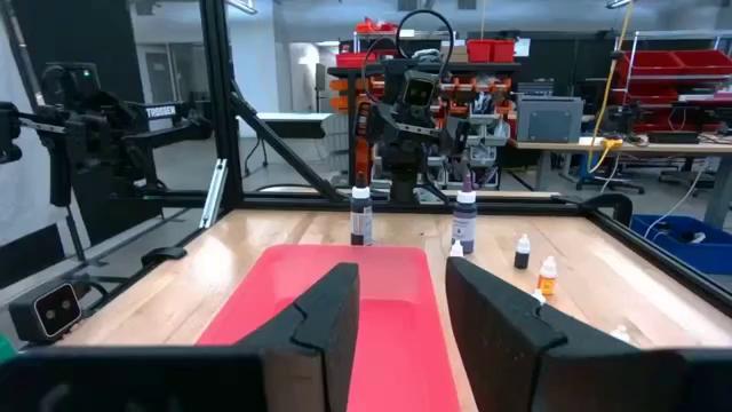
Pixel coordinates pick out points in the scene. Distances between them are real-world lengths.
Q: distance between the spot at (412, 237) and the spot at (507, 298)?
549 millimetres
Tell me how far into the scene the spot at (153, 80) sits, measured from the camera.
3187 millimetres
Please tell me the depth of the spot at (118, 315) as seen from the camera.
415 millimetres
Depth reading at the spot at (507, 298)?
76 millimetres
